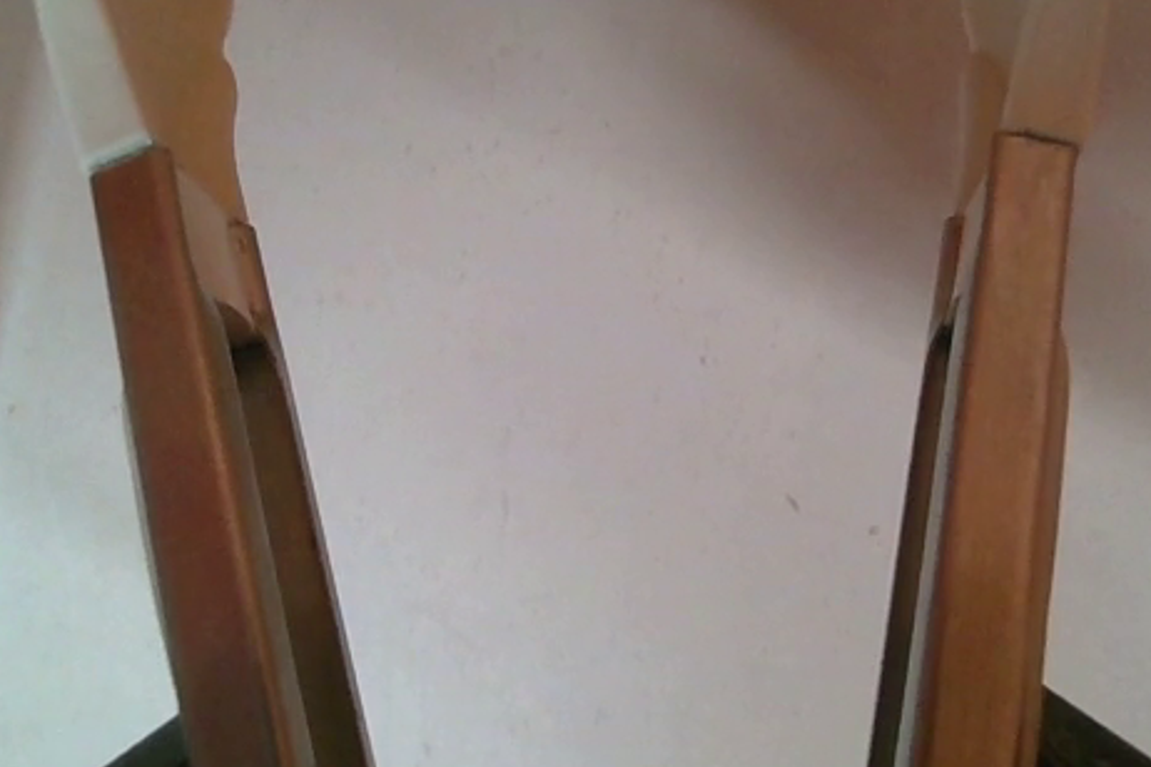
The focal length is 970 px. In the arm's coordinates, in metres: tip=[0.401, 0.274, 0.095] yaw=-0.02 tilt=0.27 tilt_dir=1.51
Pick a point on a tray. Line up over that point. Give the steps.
Tray: at (599, 123)
Where the gripper would land: (609, 464)
Gap right in the picture ≈ -0.001 m
Gap up in the picture ≈ 0.060 m
Picture right, in the arm's axes = (cos(yaw), sin(yaw)) = (cos(-0.02), sin(-0.02)) = (1.000, -0.020)
Picture up, in the arm's axes = (-sin(yaw), cos(yaw)) = (0.020, 1.000)
Move = gap right · picture right + gap up · picture up = -0.001 · (1.000, -0.020) + 0.060 · (0.020, 1.000) = (0.000, 0.060) m
Goal = tip + move = (0.401, 0.274) + (0.000, 0.060) = (0.401, 0.334) m
Length of the move = √(0.000² + 0.060²) = 0.060 m
Lined up already (within 0.02 m)? 0.060 ≥ 0.02, so no
